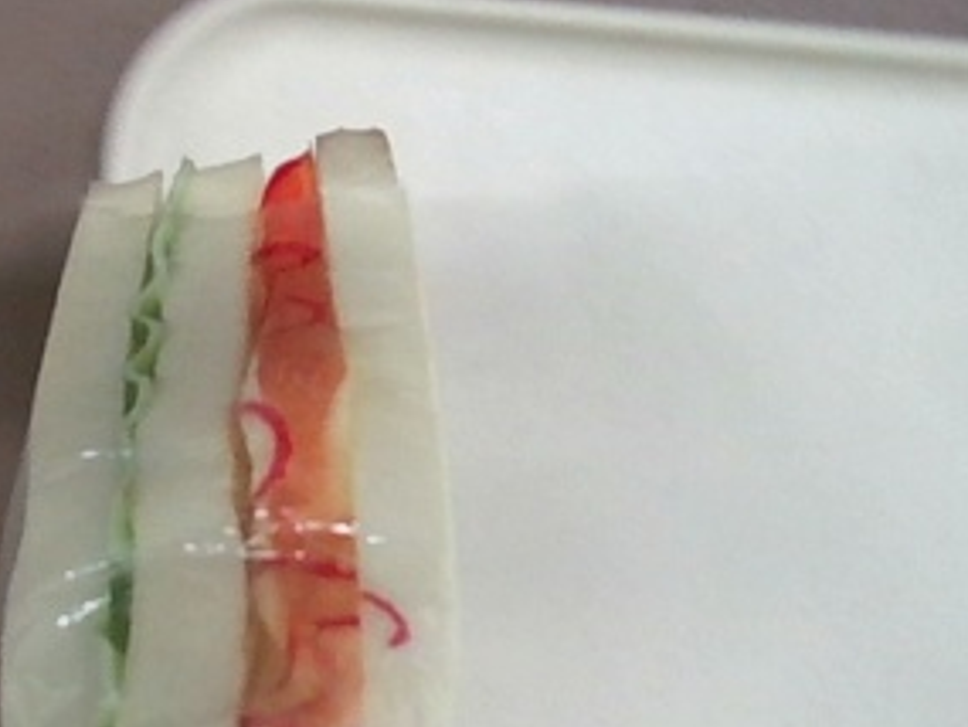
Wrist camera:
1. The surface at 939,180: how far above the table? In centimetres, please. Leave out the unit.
0.0
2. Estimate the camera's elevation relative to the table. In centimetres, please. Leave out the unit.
26.2
